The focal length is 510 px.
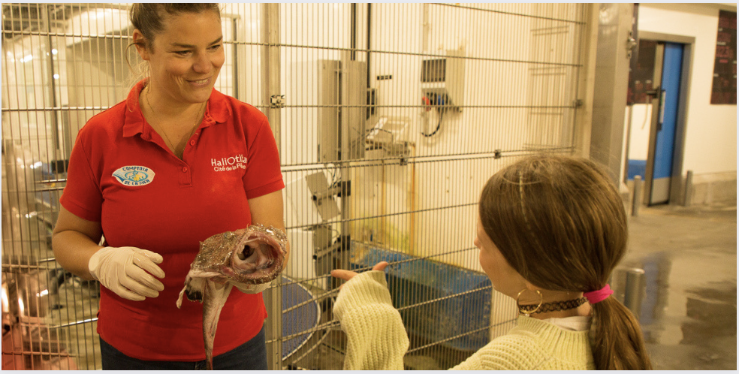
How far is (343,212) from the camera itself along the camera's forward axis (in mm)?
2400

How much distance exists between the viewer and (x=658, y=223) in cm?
656

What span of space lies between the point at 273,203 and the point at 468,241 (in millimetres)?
1754

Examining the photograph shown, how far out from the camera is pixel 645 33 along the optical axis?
6.72 metres

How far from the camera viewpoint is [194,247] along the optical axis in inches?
50.1

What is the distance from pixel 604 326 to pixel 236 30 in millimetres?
1682

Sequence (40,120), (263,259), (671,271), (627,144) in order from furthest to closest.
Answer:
(627,144) → (671,271) → (40,120) → (263,259)

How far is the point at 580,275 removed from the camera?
37.3 inches

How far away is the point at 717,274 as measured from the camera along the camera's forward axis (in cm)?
461

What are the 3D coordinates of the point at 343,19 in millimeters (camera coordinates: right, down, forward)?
(-116, -751, 2266)

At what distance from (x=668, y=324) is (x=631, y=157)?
16.0 feet

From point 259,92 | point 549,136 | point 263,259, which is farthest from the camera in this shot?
point 549,136

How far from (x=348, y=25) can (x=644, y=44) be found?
632cm

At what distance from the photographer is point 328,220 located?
2.37 meters

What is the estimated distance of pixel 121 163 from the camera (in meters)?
1.23

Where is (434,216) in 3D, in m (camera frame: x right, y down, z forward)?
(0.35, 0.16, 2.69)

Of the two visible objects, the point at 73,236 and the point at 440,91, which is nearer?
the point at 73,236

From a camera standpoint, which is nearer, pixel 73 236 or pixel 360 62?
pixel 73 236

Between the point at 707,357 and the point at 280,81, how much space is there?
9.72ft

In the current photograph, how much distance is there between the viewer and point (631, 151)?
25.5 feet

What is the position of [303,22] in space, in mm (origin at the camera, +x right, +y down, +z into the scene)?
(-280, -702, 2158)

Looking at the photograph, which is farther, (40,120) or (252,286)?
(40,120)

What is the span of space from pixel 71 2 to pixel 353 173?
1291mm
